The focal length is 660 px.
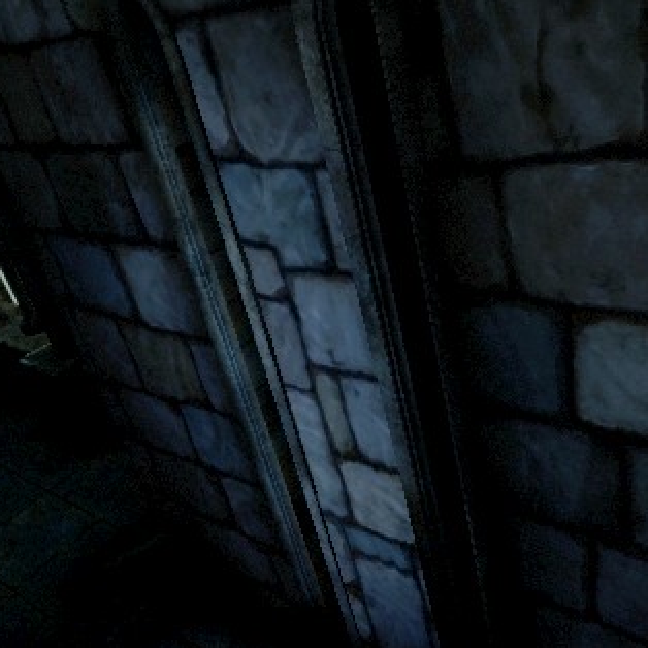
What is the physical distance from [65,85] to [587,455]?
2545 mm

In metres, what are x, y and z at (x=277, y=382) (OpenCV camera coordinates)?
(-0.18, 0.24, 3.00)

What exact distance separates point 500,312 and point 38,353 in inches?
299

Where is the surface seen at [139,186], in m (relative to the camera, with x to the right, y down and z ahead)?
(-0.76, -0.60, 2.95)

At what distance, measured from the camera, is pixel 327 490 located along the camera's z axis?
3.22 meters

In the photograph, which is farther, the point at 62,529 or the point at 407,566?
the point at 62,529

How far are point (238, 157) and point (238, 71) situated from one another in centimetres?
34

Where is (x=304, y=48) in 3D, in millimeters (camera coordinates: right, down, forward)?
(-55, -837, 1966)

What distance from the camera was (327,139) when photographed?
2092mm

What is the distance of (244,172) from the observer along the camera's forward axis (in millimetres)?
2478

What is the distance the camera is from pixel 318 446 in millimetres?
3080

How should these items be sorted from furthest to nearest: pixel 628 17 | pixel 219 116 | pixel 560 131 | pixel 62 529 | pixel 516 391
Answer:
1. pixel 62 529
2. pixel 219 116
3. pixel 516 391
4. pixel 560 131
5. pixel 628 17

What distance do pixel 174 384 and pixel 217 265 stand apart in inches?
37.2

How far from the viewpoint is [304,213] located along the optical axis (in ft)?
7.75

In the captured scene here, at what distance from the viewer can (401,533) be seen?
303 cm

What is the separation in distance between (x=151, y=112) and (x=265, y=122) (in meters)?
0.61

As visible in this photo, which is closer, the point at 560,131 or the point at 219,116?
the point at 560,131

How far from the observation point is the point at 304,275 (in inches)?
100

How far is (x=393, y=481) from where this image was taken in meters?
2.84

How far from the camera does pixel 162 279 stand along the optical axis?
321 cm

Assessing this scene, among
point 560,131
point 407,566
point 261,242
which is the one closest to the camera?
point 560,131

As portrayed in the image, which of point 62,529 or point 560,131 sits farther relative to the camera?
point 62,529

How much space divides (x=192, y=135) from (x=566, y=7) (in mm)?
1512
